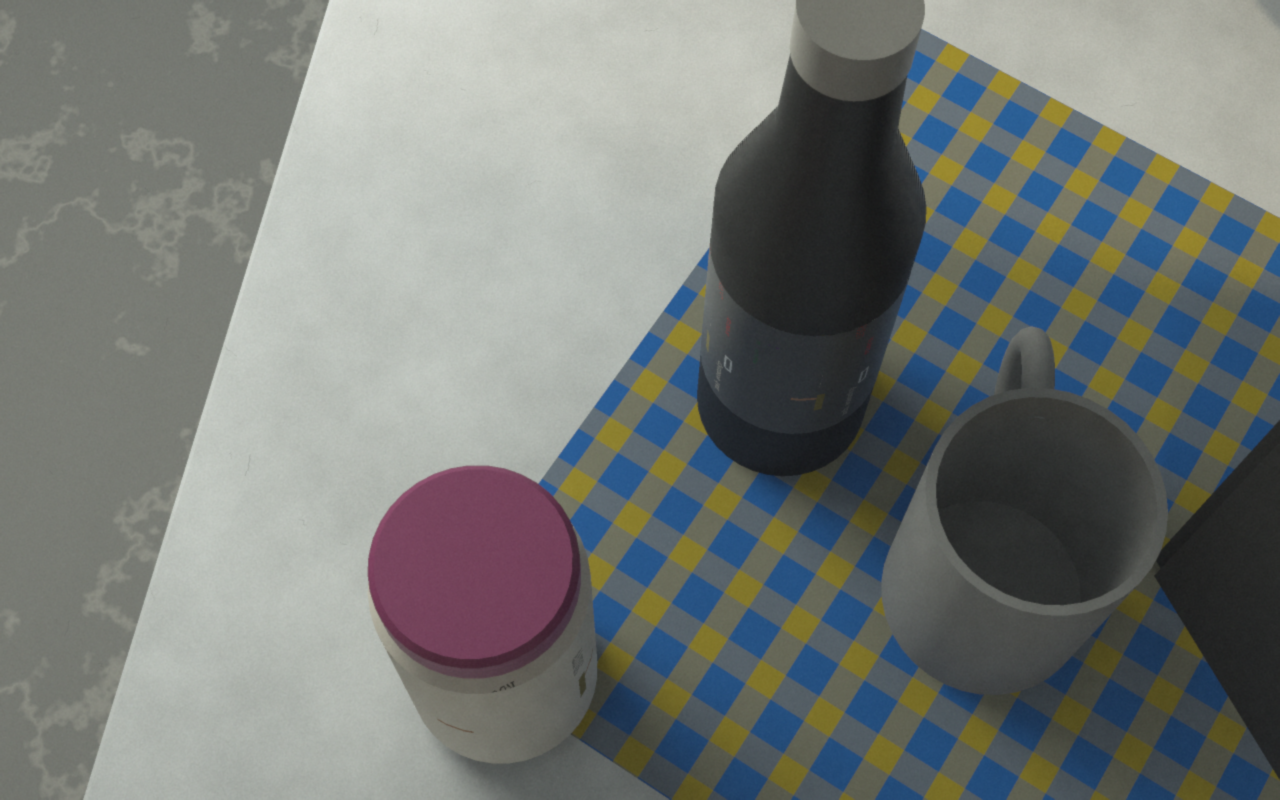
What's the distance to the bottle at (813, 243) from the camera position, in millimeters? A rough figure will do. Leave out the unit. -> 456
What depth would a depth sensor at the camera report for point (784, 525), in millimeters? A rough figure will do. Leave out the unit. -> 591
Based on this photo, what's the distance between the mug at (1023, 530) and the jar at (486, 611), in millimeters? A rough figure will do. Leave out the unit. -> 218
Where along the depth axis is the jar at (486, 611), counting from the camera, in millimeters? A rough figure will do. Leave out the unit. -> 452
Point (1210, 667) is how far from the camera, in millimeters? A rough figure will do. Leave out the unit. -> 572
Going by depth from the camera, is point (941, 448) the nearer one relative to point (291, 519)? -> Yep.
